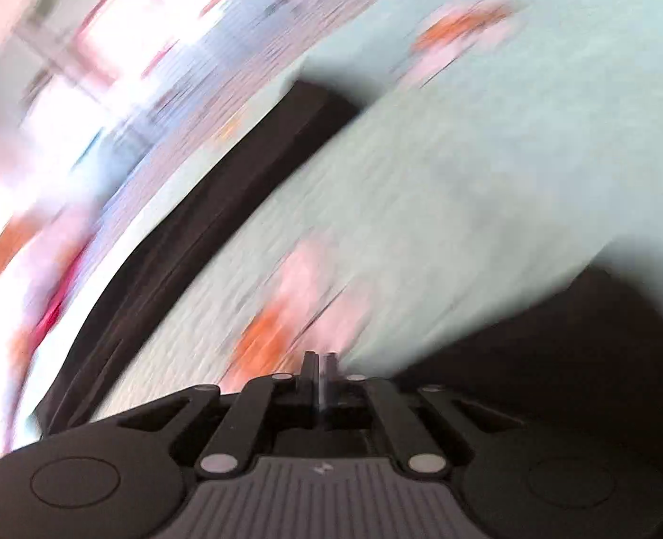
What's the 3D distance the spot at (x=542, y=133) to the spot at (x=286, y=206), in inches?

6.0 in

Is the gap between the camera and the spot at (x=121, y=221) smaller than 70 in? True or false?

True

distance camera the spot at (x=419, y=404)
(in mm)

81 mm

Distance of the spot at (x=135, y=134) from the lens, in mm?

1970 mm

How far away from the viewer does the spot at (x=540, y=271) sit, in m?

0.097 m

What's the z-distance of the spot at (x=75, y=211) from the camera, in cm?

136.9 cm

